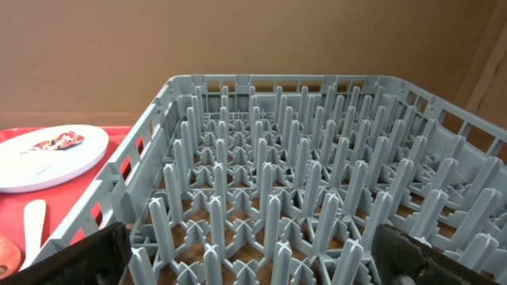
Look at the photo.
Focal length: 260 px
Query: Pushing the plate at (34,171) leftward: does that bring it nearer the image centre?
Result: no
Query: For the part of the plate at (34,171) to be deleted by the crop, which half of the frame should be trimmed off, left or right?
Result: left
